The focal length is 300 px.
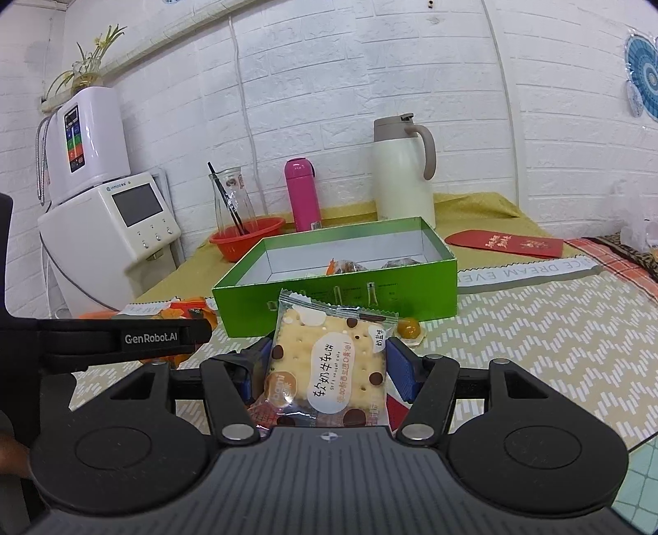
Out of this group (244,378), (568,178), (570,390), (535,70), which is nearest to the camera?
(244,378)

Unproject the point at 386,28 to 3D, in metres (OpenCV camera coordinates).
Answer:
(0.135, -0.574, 0.566)

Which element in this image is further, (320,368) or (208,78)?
(208,78)

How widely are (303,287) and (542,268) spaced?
1.131 feet

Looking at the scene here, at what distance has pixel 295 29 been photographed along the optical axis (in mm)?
591

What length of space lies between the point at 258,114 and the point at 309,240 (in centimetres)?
40.8

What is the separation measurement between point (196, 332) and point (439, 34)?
2.600ft

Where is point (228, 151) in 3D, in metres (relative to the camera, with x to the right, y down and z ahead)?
(-0.266, -0.303, 0.732)

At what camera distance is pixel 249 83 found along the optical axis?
65.9 cm

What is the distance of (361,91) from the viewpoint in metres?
0.640

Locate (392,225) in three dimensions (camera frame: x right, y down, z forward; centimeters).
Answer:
(10.0, -6.8, 49.1)

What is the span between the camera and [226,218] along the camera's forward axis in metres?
0.646

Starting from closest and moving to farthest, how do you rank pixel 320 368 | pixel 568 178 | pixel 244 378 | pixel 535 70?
pixel 244 378 → pixel 320 368 → pixel 535 70 → pixel 568 178

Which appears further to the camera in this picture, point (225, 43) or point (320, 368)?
point (225, 43)

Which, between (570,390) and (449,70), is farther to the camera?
(449,70)

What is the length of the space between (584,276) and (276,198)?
0.691 m

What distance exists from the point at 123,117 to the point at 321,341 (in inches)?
39.76

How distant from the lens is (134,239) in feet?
2.067

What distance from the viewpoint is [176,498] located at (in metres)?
0.035

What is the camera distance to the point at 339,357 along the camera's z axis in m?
0.129

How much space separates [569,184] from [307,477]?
91.3cm

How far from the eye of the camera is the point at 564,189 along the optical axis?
0.633m

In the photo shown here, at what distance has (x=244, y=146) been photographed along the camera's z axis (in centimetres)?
72.3
